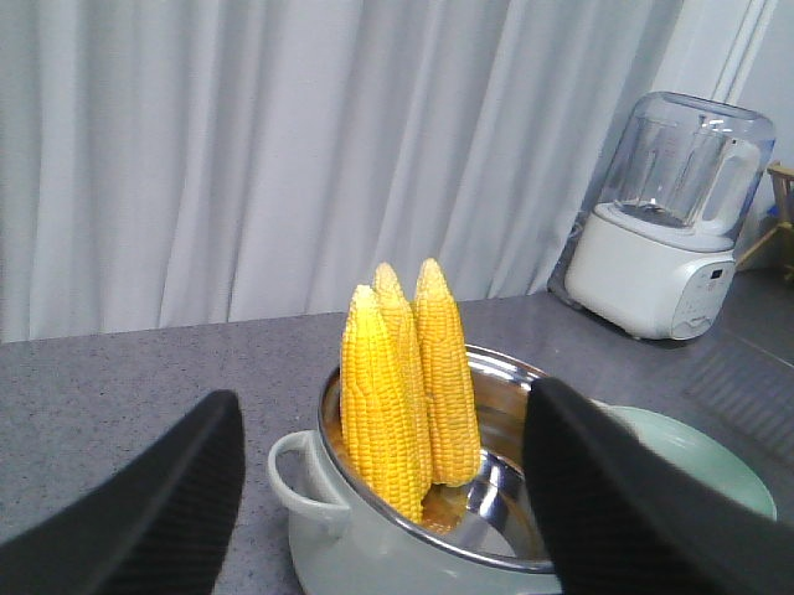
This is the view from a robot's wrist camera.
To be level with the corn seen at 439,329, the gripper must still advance 33.8 cm.
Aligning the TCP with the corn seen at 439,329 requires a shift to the right.
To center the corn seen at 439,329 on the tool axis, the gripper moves 5.2 cm right and 15.1 cm down.
